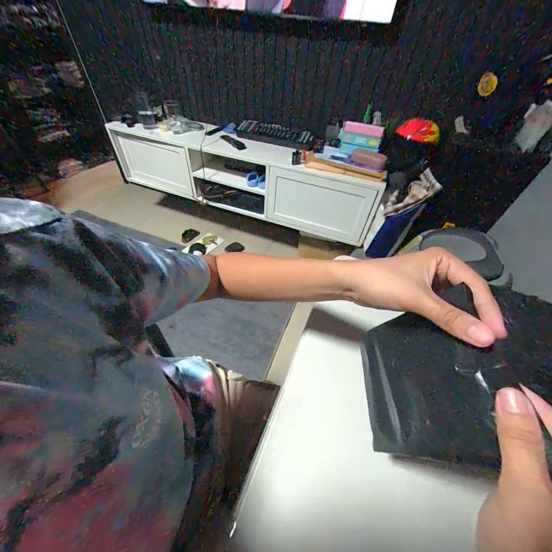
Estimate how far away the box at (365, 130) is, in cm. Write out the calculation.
Edges: (343, 125), (383, 132)
Real size ≈ 20.0 cm
Size in pixels = √((383 - 343)² + (132 - 125)²) = 41 px
Focal length ≈ 240 px
Distance from the camera = focal length × real size / size in pixels = 240 × 20.0 / 41 = 117.1 cm
